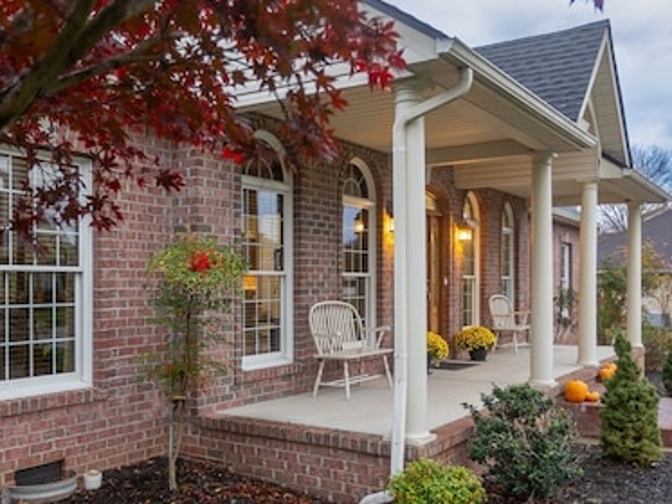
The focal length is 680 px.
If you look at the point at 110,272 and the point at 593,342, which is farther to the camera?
the point at 593,342

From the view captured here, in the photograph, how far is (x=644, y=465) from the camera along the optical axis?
6115mm

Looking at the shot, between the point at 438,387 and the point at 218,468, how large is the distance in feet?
9.68

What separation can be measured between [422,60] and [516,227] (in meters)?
9.73

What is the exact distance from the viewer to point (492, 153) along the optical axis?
7979 mm

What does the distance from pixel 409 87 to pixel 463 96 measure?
0.49 m

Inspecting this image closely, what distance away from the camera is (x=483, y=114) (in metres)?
6.41

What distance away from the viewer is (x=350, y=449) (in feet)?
16.7

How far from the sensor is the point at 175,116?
8.08 ft

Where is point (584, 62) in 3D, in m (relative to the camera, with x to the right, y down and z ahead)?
(3.45, -2.63, 9.54)

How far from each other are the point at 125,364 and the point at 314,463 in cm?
184

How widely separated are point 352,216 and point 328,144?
19.9 feet

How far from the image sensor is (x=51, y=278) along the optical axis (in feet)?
17.6

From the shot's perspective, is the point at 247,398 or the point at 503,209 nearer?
the point at 247,398

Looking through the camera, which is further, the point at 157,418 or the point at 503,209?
the point at 503,209

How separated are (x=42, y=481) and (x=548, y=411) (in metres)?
4.03

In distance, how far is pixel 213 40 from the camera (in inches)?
85.0

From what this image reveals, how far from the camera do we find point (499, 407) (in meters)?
5.32

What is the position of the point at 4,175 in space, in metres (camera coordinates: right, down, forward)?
(-2.49, -0.57, 5.06)

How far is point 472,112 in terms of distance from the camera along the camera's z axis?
21.1ft

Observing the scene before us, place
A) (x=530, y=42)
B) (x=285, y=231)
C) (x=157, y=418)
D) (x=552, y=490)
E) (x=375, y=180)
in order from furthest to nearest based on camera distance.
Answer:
(x=530, y=42) > (x=375, y=180) > (x=285, y=231) > (x=157, y=418) > (x=552, y=490)

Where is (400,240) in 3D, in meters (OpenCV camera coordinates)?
(0.48, -0.09, 5.08)

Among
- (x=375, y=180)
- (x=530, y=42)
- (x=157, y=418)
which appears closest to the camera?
(x=157, y=418)
